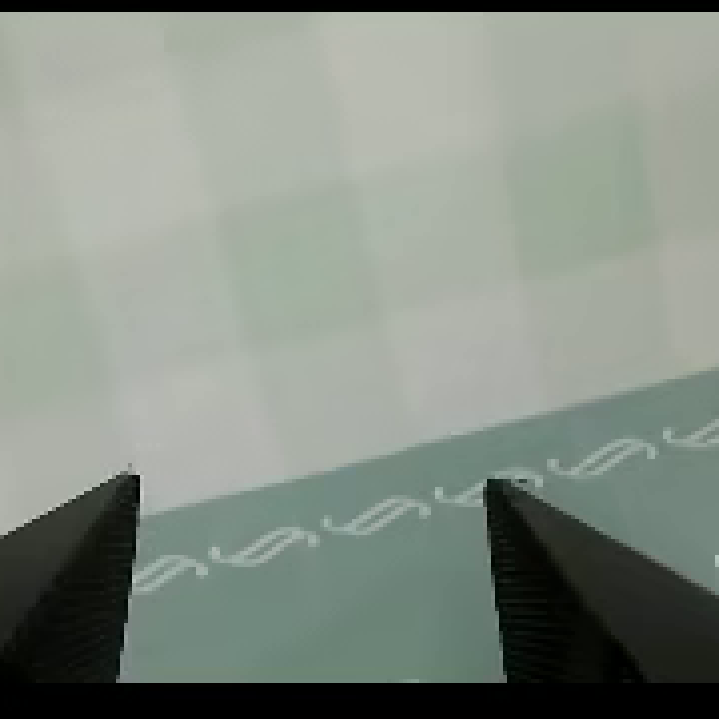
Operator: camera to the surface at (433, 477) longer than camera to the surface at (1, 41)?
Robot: Yes.
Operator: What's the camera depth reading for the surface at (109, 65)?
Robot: The camera sees the surface at (109, 65) at a depth of 24.1 cm.
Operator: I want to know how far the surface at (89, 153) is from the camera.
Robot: As far as I can tell, the surface at (89, 153) is 24.7 cm from the camera.
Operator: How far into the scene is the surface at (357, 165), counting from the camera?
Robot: The camera sees the surface at (357, 165) at a depth of 25.4 cm.
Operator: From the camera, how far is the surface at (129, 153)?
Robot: The depth of the surface at (129, 153) is 24.8 cm.
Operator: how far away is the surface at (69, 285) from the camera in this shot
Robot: From the viewpoint of this photo, the surface at (69, 285) is 25.8 cm away.
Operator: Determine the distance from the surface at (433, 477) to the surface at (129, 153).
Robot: A straight line from the surface at (433, 477) to the surface at (129, 153) would be 12.5 cm long.
